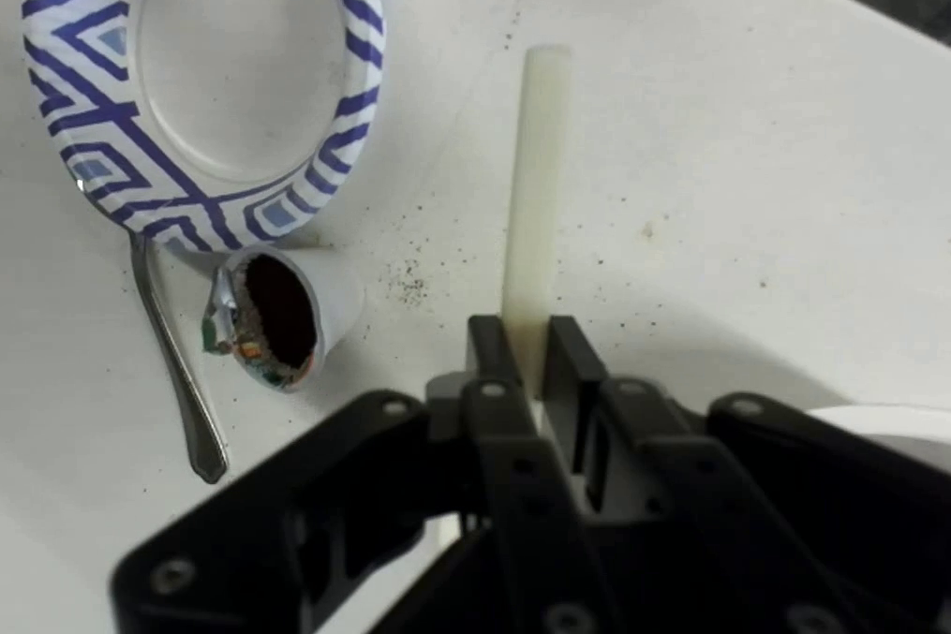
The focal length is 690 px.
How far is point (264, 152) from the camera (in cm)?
27.6
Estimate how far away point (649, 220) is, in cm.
23.3
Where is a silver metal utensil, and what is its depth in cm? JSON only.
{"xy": [177, 363], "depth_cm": 32.8}
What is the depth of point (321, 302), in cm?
24.3
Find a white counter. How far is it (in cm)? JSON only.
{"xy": [774, 147], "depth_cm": 21.3}
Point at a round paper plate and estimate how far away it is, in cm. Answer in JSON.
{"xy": [245, 52], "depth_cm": 27.0}
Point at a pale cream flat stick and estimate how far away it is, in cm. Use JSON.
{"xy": [539, 174], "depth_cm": 14.3}
